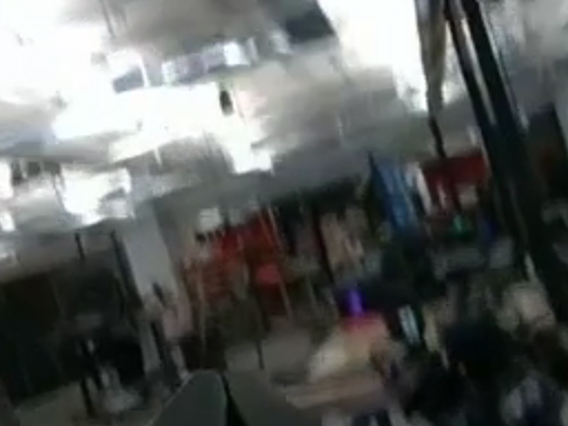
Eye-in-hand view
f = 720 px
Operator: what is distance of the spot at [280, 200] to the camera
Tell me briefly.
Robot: Maybe 4.82 meters.
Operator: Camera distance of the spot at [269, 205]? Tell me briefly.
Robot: Close to 4.82 meters.
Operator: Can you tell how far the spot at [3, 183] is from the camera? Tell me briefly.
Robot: I'd estimate 4.67 meters.
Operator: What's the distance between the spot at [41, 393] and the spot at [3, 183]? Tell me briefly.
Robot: Straight line: 1.45 meters.
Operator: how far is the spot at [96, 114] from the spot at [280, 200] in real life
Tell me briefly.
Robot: Around 1.38 meters.
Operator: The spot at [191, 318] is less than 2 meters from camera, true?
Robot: no
